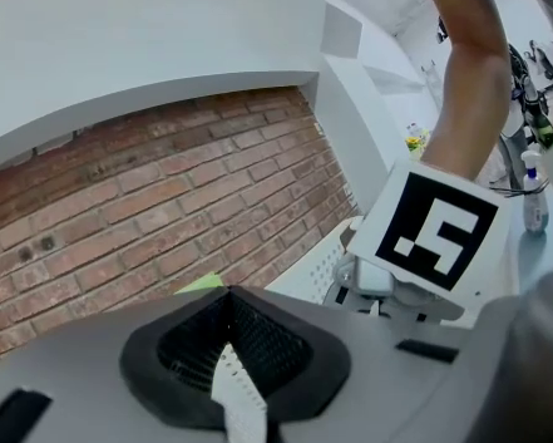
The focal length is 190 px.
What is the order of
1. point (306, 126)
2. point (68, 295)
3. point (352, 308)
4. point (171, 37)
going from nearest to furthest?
point (352, 308)
point (68, 295)
point (171, 37)
point (306, 126)

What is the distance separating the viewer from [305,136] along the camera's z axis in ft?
2.548

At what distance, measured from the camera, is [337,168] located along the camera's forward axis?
88.2 centimetres

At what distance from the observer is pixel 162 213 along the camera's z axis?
424 mm

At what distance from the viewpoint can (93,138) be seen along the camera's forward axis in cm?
31.2

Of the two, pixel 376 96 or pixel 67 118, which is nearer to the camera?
pixel 67 118

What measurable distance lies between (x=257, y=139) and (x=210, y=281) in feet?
1.650

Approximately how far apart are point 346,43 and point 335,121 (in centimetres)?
44.0

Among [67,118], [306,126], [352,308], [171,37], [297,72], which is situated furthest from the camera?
[306,126]

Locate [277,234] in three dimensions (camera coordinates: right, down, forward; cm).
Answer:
(0.5, 4.1, 63.4)

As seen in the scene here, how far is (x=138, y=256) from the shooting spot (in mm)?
381

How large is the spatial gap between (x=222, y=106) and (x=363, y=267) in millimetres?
643

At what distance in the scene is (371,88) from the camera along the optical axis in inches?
33.91

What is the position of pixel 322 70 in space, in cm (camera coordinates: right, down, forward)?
(23.5, -63.7, 68.9)

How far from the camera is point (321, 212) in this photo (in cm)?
77.3

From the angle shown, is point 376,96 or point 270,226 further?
point 376,96

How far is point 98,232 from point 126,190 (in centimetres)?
12.7

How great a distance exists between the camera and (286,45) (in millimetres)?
553

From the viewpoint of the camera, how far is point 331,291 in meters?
0.163

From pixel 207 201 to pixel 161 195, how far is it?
129 millimetres

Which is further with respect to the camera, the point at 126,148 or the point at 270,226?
the point at 270,226

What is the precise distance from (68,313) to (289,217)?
700mm

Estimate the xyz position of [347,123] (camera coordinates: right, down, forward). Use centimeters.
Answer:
(32.6, -41.0, 76.4)
